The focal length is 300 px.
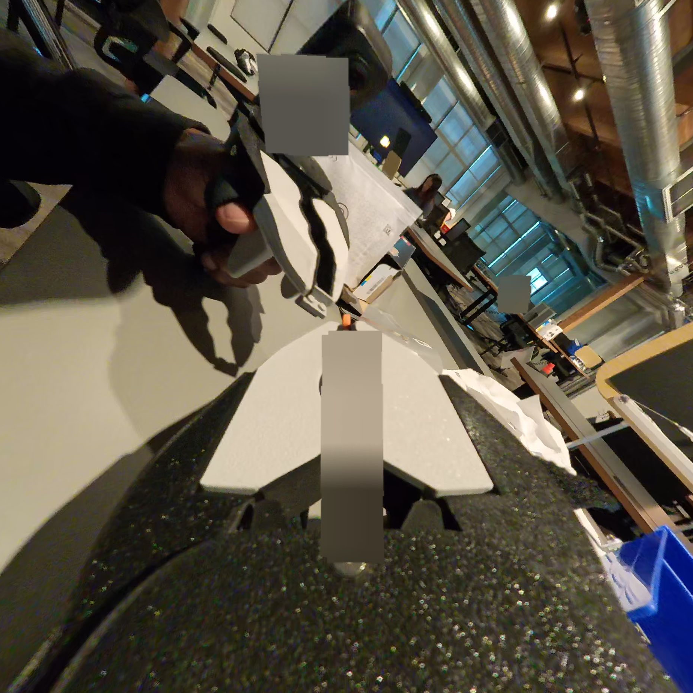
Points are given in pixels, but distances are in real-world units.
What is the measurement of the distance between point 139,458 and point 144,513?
0.106 meters

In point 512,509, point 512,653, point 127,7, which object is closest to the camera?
point 512,653

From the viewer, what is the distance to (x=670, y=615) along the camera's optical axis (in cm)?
32.0

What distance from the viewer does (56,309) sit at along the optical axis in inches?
6.44

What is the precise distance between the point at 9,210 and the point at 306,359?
0.367 metres

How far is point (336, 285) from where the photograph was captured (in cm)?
17.7

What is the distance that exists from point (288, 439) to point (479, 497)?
4.4 cm

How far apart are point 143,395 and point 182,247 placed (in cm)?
16.2

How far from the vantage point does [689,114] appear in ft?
10.797

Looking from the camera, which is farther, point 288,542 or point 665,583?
point 665,583

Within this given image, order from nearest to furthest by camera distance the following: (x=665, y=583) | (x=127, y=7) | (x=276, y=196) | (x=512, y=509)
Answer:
(x=512, y=509) → (x=276, y=196) → (x=665, y=583) → (x=127, y=7)

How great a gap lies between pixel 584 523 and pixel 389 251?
1.643ft

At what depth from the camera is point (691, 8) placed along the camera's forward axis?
2.619 meters

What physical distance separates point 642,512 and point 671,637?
1.368 m

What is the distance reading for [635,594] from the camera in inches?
7.22

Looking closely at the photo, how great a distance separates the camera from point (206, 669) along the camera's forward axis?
0.039 metres

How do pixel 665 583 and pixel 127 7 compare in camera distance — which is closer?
pixel 665 583

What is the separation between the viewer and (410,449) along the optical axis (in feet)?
0.236

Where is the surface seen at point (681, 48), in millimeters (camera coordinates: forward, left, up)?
(2860, -3201, 2851)

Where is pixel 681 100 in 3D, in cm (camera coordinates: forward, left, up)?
(284.6, -318.0, 235.1)

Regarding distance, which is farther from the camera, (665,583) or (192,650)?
(665,583)

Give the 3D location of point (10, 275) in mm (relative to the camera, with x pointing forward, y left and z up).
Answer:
(160, 176, 38)

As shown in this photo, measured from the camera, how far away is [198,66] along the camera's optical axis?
2.880 metres
